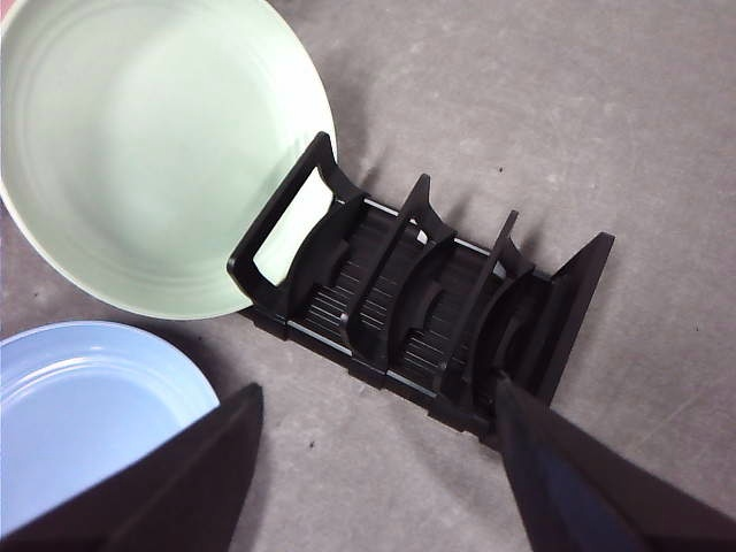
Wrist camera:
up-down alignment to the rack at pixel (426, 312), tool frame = down 6.9 cm
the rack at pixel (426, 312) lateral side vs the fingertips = right
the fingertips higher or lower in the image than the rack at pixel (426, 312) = lower
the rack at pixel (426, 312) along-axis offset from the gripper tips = 19.4 cm
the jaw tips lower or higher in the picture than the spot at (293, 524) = higher
